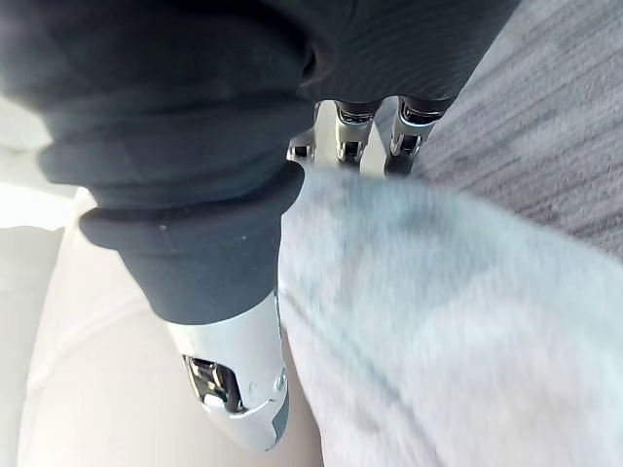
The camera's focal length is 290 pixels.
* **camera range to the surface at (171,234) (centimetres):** 5
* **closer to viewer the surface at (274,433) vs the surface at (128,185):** surface at (128,185)
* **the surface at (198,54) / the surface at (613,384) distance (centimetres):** 14
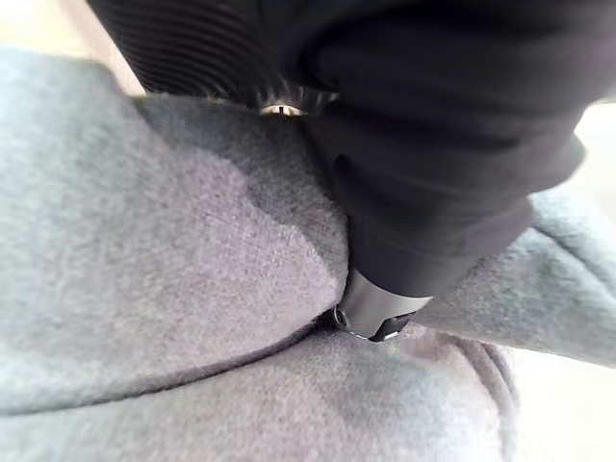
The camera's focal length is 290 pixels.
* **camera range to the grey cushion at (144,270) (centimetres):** 6
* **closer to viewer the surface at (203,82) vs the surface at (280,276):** surface at (280,276)
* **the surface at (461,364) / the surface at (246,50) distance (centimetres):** 12
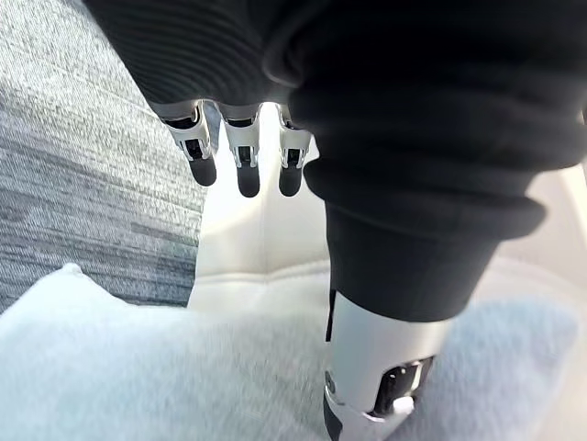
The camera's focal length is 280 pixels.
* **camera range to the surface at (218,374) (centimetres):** 10
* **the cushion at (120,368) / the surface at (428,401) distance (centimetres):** 11
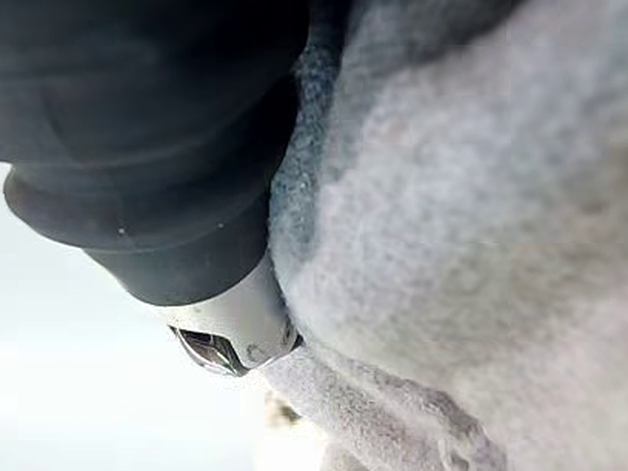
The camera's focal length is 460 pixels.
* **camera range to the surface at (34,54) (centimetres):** 5
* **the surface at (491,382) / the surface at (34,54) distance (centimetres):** 7
